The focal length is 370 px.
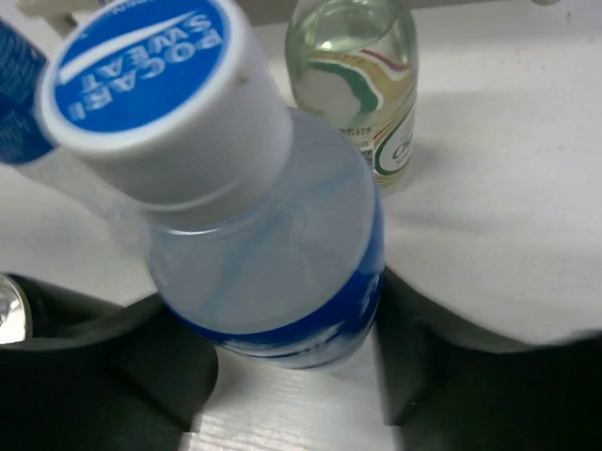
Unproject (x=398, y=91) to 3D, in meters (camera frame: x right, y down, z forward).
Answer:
(0.042, -0.062, 0.172)

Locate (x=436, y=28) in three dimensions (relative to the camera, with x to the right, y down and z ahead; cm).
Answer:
(10.8, -16.5, 30.9)

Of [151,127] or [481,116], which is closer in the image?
[151,127]

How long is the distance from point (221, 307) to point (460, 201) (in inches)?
8.14

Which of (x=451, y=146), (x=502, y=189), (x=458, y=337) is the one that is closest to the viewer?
(x=458, y=337)

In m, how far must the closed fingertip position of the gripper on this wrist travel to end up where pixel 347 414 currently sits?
0.115

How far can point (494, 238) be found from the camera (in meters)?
0.232

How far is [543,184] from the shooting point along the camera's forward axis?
0.238 metres

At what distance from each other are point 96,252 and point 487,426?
31.2cm

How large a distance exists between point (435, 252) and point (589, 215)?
0.095m

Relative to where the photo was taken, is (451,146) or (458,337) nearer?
(458,337)

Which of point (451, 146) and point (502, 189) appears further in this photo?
point (451, 146)

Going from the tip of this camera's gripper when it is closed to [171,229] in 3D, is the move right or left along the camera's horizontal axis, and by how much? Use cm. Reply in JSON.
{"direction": "left", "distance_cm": 2.3}

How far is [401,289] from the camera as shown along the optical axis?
0.108m

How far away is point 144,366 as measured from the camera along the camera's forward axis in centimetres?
8.2

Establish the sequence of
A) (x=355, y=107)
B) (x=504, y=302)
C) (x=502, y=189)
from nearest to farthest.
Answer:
1. (x=355, y=107)
2. (x=504, y=302)
3. (x=502, y=189)

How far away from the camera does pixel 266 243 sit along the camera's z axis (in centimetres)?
8.1

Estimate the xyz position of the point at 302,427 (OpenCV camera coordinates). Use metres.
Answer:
(-0.004, 0.119, 0.214)

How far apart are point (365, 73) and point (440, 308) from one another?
108 mm

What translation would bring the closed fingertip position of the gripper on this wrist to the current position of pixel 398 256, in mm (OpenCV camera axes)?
(64, 3, 92)

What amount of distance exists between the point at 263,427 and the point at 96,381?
0.595ft

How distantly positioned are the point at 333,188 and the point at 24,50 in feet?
0.652

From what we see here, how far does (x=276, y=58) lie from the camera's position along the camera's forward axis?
337 mm

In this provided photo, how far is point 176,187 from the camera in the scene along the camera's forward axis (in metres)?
0.060

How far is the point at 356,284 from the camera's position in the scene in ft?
0.291

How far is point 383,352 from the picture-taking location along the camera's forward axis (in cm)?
12.3

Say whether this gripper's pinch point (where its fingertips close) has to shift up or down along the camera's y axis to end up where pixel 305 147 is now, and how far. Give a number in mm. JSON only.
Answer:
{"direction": "up", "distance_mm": 37}
